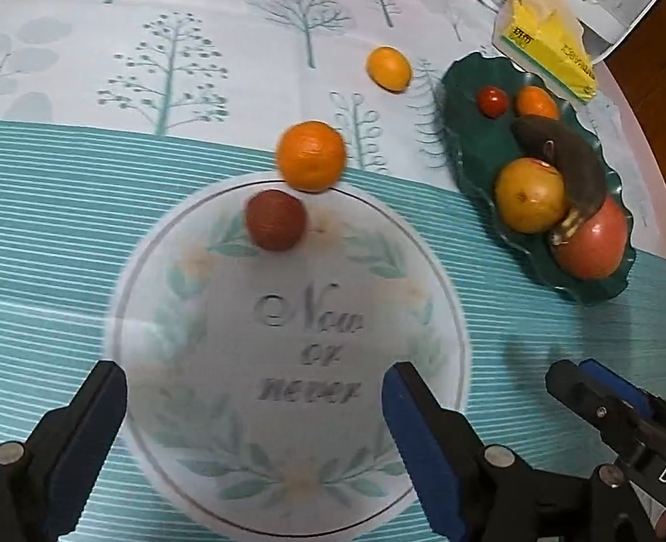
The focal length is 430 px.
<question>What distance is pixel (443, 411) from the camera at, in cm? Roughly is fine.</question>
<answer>Approximately 10 centimetres.</answer>
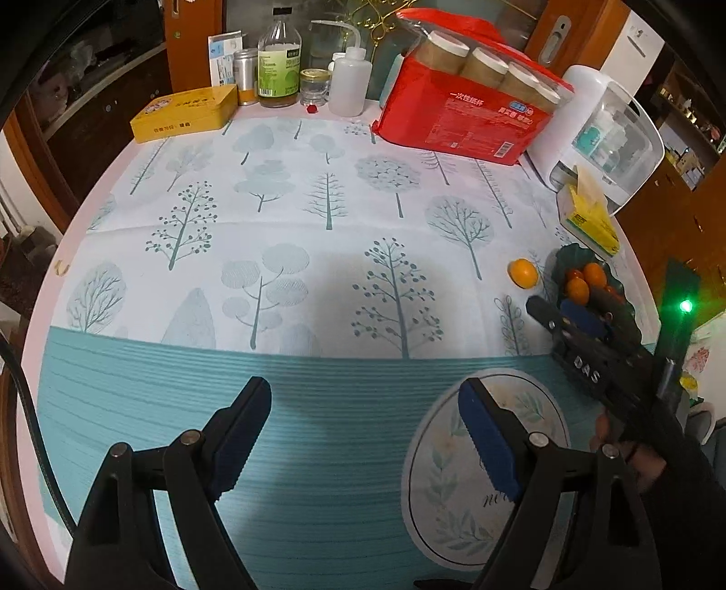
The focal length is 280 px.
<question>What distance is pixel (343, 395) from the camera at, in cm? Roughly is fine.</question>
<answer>Approximately 21 centimetres.</answer>
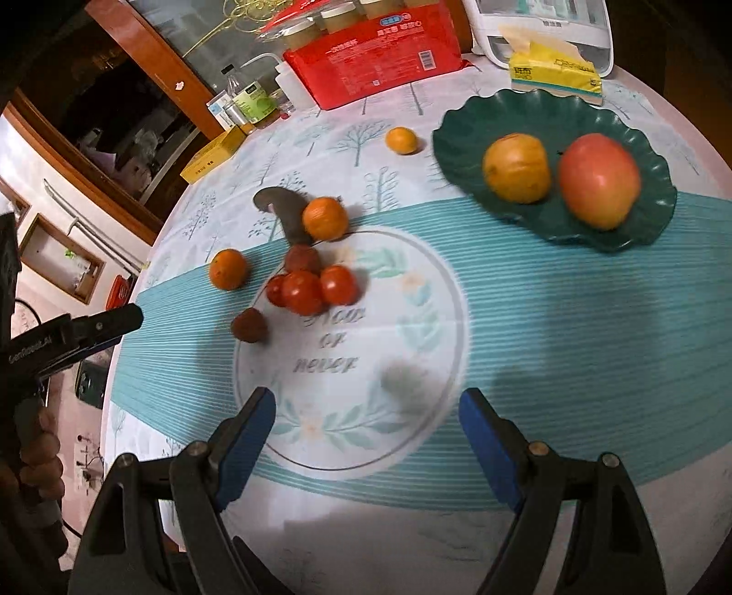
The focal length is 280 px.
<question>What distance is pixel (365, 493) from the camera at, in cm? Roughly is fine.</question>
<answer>Approximately 15 centimetres.</answer>
